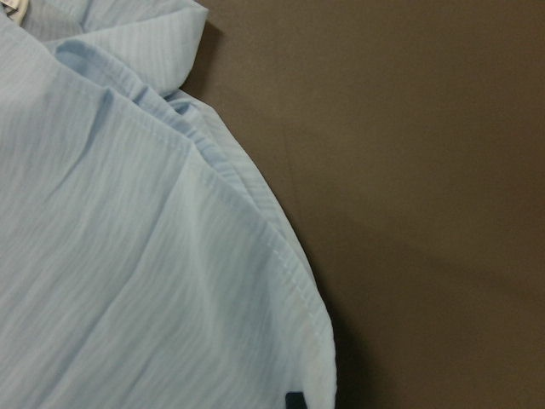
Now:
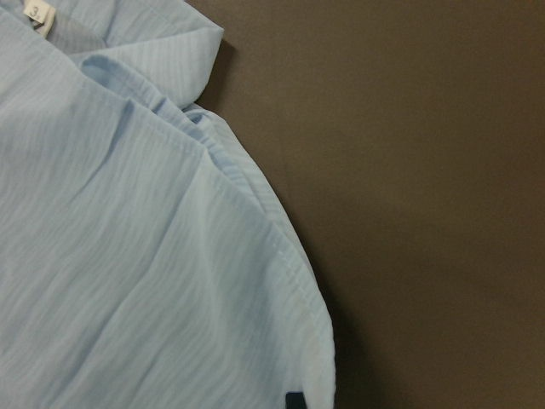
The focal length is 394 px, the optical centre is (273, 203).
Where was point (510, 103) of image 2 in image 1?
[516, 88]
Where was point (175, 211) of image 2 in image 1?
[161, 208]
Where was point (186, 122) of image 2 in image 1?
[171, 113]
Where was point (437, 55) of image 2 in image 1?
[438, 37]
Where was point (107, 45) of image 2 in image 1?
[85, 30]
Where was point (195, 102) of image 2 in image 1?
[180, 88]
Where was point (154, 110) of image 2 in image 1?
[135, 100]
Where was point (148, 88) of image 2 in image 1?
[128, 75]
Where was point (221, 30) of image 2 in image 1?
[206, 10]
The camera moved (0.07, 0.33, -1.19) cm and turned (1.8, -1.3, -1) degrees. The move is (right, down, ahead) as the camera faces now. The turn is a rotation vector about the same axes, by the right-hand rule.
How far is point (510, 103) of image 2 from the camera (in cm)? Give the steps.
In image 1: (516, 88)
Lens distortion: small
With the camera's turn undone = (516, 88) rotated by (-1.8, 1.3, 1) degrees = (528, 104)
Parallax in x = 528 − 510 = 18 px
Pixels from centre = 528 − 273 = 255 px
Depth = (focal length × move right − pixels from centre × move ahead) / parallax = (394 × 0.07 − 255 × (-1.19)) / 18 = (27.58 − (-303.45)) / 18 = 331.03 / 18 = 18.4 cm
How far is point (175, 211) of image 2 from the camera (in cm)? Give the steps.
In image 1: (161, 208)
Lens distortion: small
With the camera's turn undone = (161, 208) rotated by (-1.8, 1.3, 1) degrees = (170, 218)
Parallax in y = 218 − 211 = 7 px, too small to triangulate
Depth ≈ 19.8 cm
